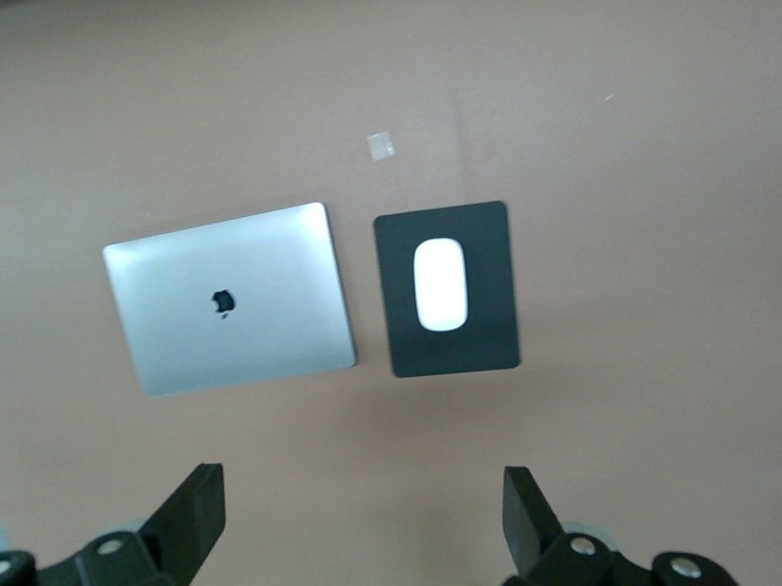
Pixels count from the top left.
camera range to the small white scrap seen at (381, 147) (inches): 22.4
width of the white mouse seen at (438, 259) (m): 0.063
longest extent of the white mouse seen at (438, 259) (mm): 115
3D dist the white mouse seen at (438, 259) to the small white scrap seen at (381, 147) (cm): 15.1
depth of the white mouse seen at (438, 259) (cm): 58.0
